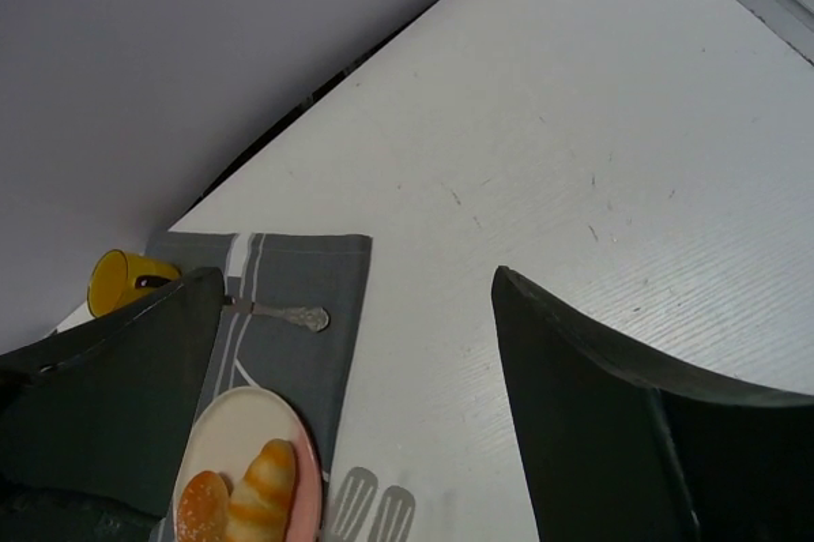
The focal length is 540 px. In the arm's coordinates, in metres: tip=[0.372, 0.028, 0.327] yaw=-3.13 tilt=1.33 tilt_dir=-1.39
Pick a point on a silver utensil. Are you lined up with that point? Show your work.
Silver utensil: at (349, 508)
Where the gripper would land if lowered vertically: (621, 381)
Error right in the image ~ -0.248 m
Error up in the image ~ -0.096 m
Image right, in the arm's axes = (cos(yaw), sin(yaw)) = (cos(-3.13), sin(-3.13)) = (-1.000, -0.012)
Image up, in the arm's axes = (-sin(yaw), cos(yaw)) = (0.012, -1.000)
Move = error right * image right + error up * image up = -0.248 * (-1.000, -0.012) + (-0.096) * (0.012, -1.000) = (0.247, 0.099) m
Goal = tip + move = (0.372, 0.028) + (0.247, 0.099) = (0.619, 0.127) m
Length of the move = sqrt(0.247**2 + 0.099**2) = 0.266 m
Lined up (within 0.02 m)? 0.266 >= 0.02, so no
